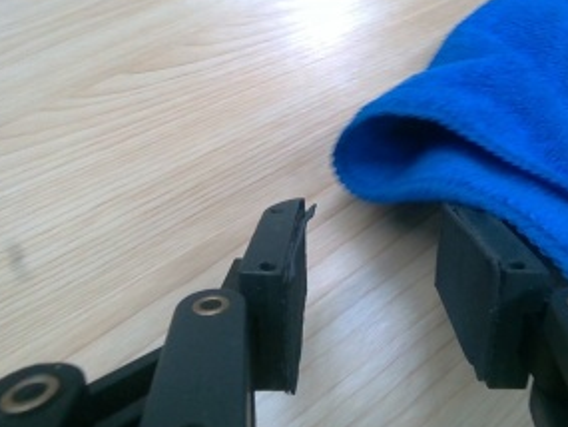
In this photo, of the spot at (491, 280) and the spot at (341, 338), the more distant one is the spot at (341, 338).
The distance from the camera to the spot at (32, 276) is 148 mm.
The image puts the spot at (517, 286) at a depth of 68 mm.
